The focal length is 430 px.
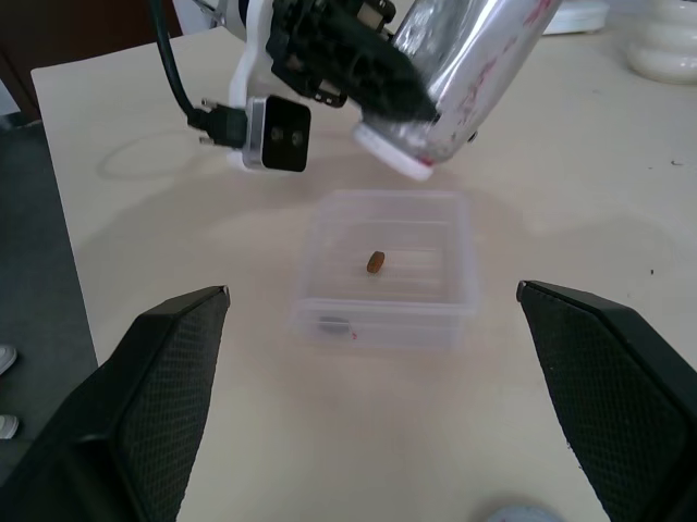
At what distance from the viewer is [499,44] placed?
190 millimetres

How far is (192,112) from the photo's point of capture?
241 millimetres

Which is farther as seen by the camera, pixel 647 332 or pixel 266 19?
pixel 266 19

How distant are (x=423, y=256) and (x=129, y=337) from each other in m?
0.253

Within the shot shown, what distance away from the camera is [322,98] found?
24.3 centimetres

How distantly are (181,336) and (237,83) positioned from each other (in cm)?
20.3

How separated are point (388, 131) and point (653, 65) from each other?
0.446 meters

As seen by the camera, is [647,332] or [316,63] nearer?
[647,332]

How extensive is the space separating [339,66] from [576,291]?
15.5 cm

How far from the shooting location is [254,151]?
251mm

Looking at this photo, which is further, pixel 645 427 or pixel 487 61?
pixel 487 61

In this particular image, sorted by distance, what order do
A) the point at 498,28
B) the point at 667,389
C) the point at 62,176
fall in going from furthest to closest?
the point at 62,176
the point at 498,28
the point at 667,389

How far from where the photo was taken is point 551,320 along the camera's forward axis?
88 mm

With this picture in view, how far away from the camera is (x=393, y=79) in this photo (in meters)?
0.194

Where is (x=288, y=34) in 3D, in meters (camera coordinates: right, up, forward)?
(-0.024, 0.105, 0.206)

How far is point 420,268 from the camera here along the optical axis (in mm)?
296

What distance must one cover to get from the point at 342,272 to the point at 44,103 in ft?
1.627

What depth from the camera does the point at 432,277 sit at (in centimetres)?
28.9

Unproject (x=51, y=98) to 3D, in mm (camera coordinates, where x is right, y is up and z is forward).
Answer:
(-372, 205, 565)

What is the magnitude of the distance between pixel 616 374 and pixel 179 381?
0.232 feet

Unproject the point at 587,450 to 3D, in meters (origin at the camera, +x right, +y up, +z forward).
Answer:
(0.044, -0.034, 0.075)

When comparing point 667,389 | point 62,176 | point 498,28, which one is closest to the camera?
point 667,389

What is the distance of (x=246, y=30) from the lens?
0.228m
